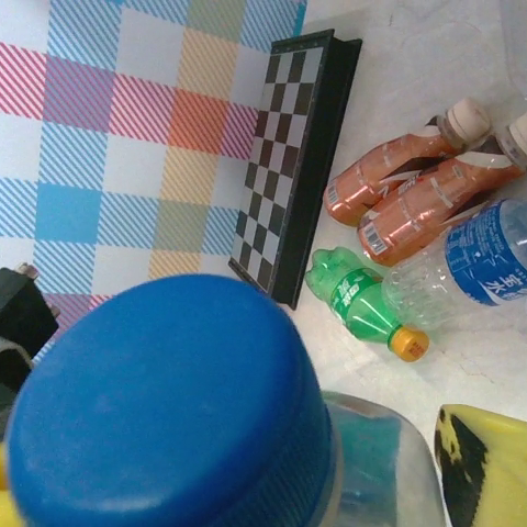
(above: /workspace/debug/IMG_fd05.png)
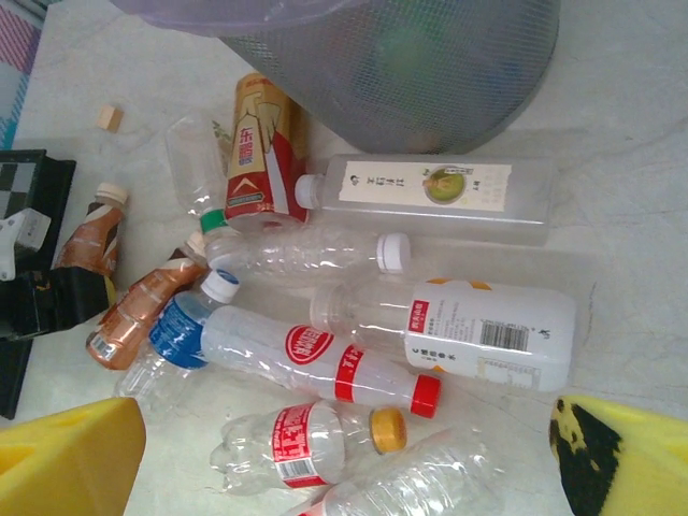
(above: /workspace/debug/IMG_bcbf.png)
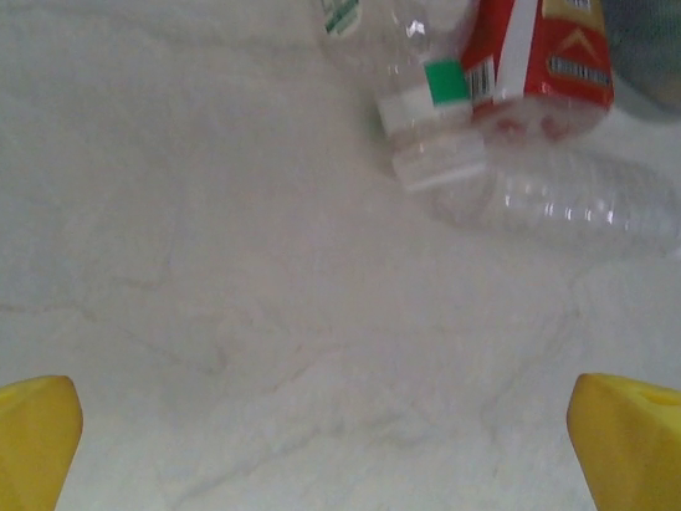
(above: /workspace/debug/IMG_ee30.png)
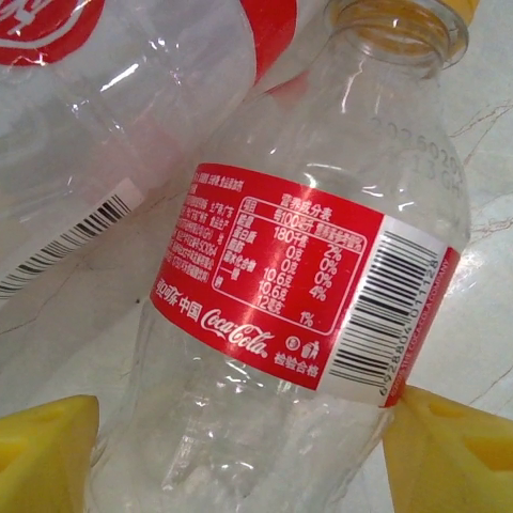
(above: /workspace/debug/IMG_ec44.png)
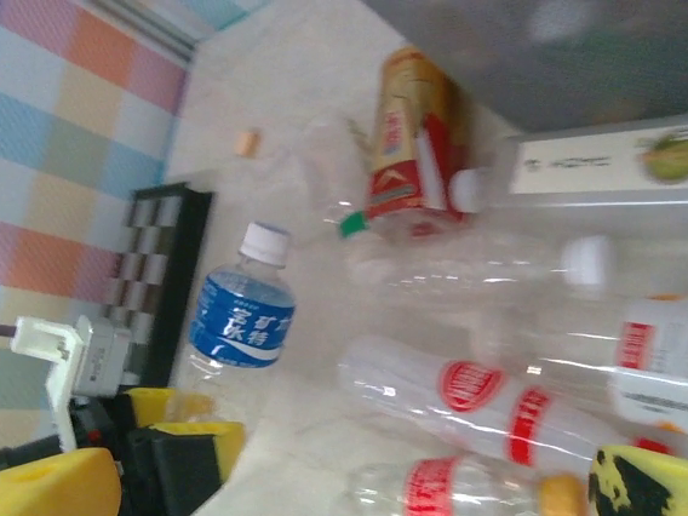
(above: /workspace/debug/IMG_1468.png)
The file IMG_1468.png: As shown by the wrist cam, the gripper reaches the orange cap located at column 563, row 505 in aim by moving down.
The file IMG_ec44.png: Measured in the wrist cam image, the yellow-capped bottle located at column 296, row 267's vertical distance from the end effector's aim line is 40 millimeters up.
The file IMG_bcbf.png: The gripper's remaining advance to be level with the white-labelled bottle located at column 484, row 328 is 149 millimeters.
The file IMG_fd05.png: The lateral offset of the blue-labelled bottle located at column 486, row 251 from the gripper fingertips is 126 millimeters to the right.
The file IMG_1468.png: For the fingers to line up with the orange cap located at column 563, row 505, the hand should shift 112 millimeters to the right.
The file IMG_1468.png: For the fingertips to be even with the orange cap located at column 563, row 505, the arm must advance 103 millimeters.
